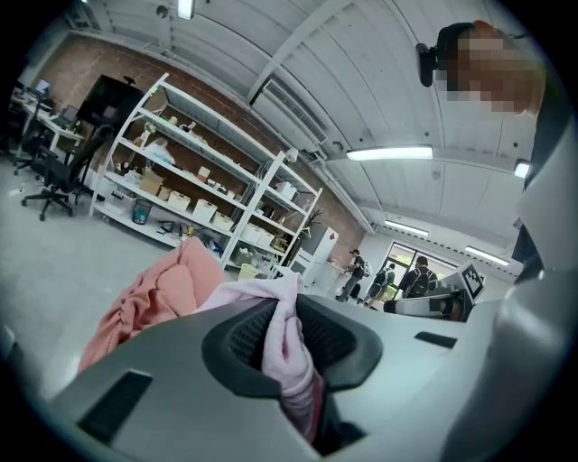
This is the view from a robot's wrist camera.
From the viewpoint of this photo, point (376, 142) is 1.84 m away.
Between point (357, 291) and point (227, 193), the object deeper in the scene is point (357, 291).
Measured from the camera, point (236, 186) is 2.39 m away.
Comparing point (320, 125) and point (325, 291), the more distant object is point (325, 291).
